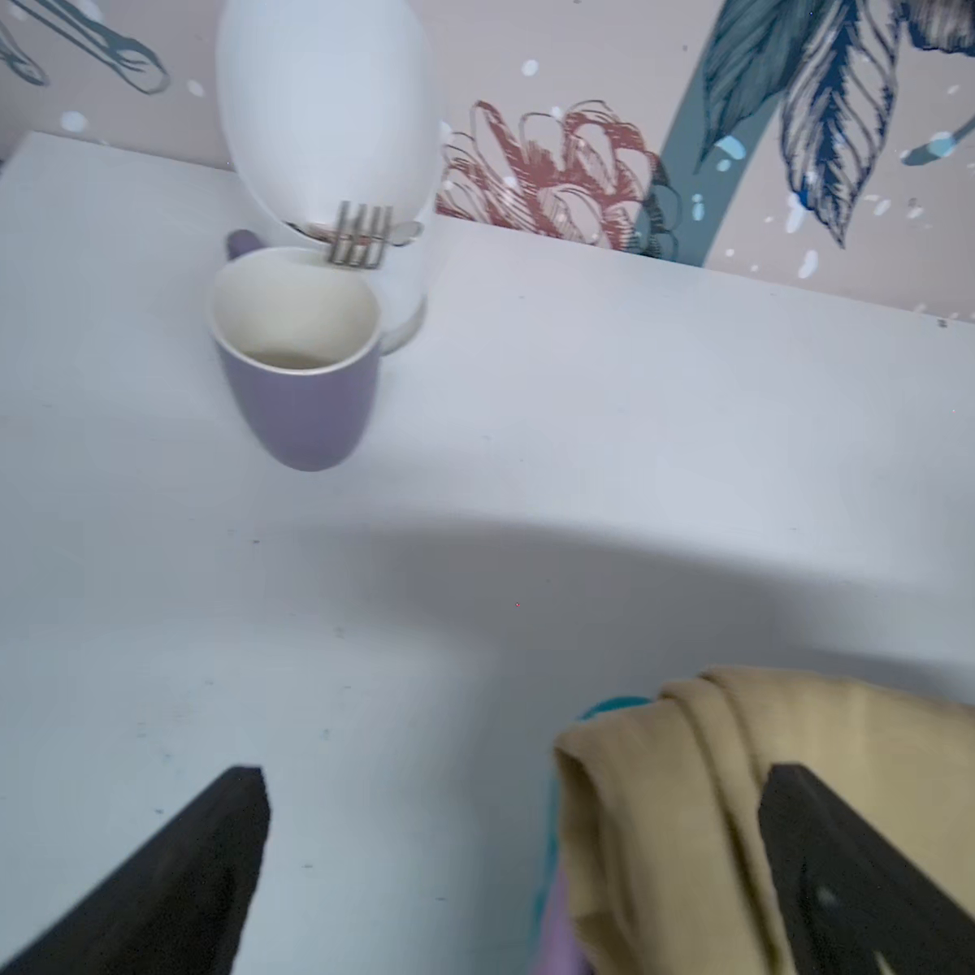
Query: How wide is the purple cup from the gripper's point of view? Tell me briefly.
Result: Around 7.2 cm across.
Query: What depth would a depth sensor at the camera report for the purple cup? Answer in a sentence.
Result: That's 30.8 cm.
